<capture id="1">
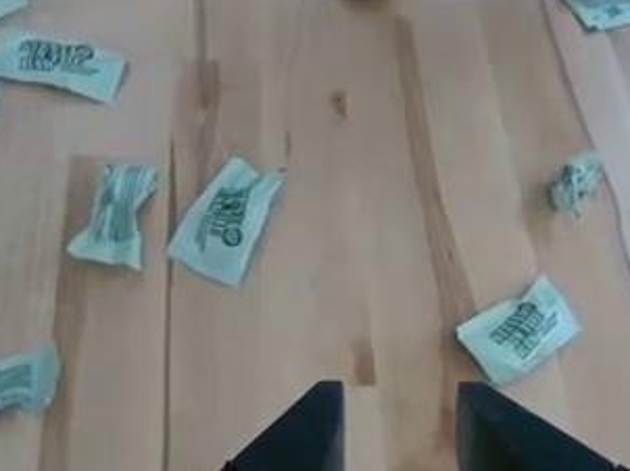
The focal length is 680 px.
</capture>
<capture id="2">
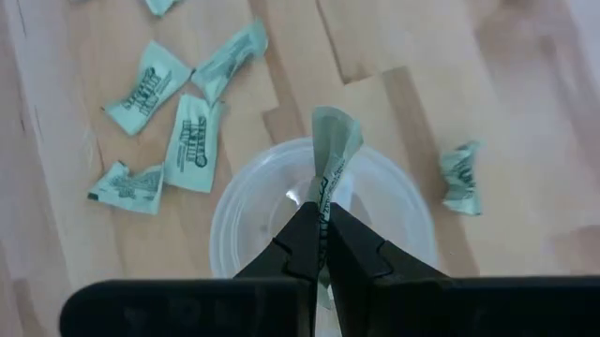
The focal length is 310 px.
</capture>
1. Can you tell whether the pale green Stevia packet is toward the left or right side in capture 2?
left
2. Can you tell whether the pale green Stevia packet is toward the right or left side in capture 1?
right
